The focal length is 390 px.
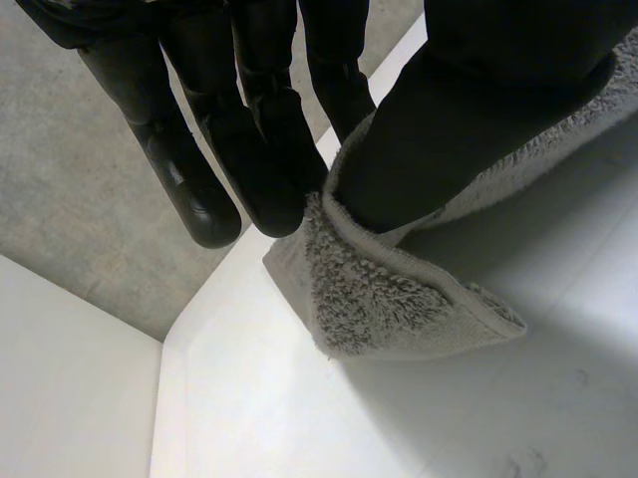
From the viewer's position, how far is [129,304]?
2.105ft

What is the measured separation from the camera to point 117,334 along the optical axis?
58.7 cm

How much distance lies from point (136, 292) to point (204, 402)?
314 mm

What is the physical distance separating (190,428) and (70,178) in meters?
0.412

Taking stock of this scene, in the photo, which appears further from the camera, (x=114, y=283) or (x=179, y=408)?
(x=114, y=283)

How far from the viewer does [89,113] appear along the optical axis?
1.834ft

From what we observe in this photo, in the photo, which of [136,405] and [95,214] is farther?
[95,214]

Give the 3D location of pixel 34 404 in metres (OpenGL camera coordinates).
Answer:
(-0.287, -0.164, -0.390)

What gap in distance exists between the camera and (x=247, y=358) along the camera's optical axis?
0.384 metres

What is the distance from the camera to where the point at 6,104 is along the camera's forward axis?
52.7 cm

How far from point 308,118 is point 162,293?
0.384 m

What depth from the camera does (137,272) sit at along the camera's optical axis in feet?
2.078

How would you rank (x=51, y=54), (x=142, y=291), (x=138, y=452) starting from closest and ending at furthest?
1. (x=138, y=452)
2. (x=51, y=54)
3. (x=142, y=291)

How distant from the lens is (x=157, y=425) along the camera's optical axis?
1.507 feet

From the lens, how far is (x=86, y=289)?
0.615 metres

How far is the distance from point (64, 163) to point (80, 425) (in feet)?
1.206

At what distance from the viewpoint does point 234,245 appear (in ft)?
2.180

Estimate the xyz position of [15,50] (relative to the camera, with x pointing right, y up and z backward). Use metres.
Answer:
(-0.405, 0.256, -0.516)

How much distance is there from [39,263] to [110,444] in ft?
1.074

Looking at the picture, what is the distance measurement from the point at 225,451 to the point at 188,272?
0.391 m

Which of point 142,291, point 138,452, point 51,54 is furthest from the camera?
point 142,291

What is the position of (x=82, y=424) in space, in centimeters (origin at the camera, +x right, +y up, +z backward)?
(-24.8, -19.1, -40.4)

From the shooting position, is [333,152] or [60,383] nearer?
[60,383]
